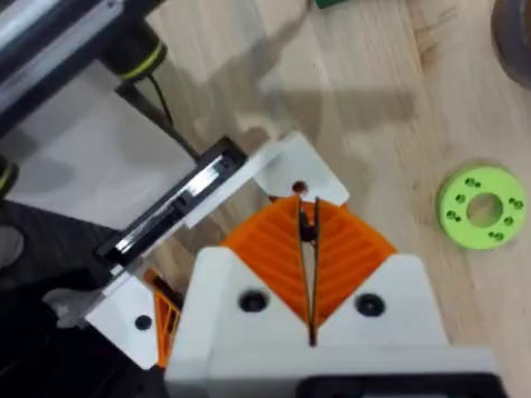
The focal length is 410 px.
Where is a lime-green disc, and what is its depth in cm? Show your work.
Location: (477, 181)
Edges: (438, 207), (526, 207)
Apparent size = 526 - 438 = 88 px
Physical size ≈ 9.0 cm
Distance from the camera = focal length · physical size / apparent size = 410 · 9.0 / 88 = 41.9 cm
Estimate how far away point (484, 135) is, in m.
0.418
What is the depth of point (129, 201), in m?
0.209
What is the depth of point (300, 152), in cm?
24.7
